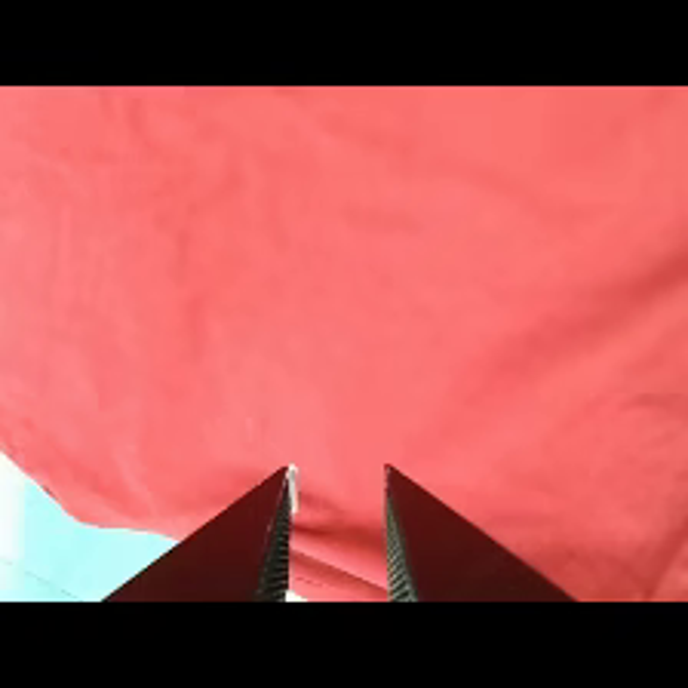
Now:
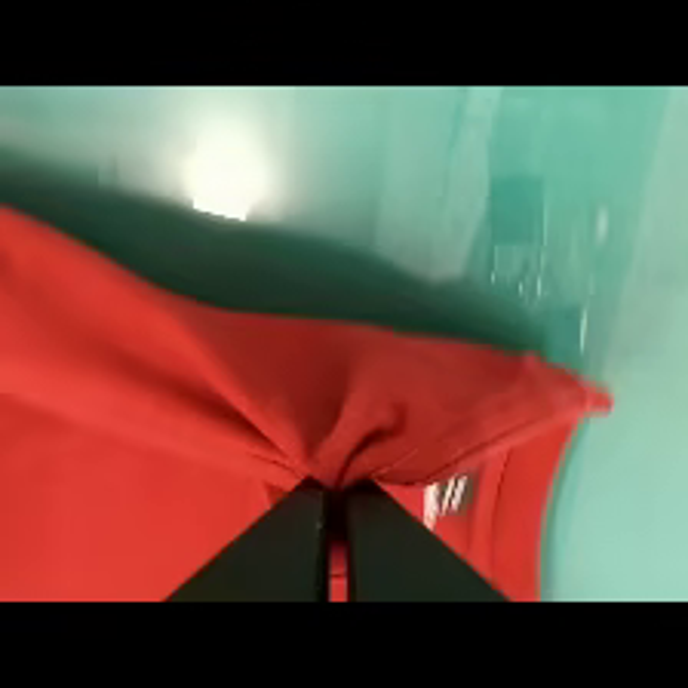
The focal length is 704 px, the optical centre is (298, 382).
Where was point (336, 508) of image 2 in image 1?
on the gripper
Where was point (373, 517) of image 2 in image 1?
on the gripper
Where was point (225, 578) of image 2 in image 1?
on the gripper
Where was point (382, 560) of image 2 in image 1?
on the gripper
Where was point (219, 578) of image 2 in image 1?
on the gripper
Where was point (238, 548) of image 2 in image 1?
on the gripper
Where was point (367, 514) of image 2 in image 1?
on the gripper
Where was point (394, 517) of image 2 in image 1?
on the gripper
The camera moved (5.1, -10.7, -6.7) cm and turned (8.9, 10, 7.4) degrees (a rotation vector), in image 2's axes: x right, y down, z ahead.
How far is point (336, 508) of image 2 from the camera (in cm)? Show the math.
Match in image 1: it moves with the camera, so can't triangulate
Estimated depth ≈ 15.6 cm
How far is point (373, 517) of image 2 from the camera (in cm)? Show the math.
Match in image 1: it moves with the camera, so can't triangulate
Estimated depth ≈ 13.4 cm
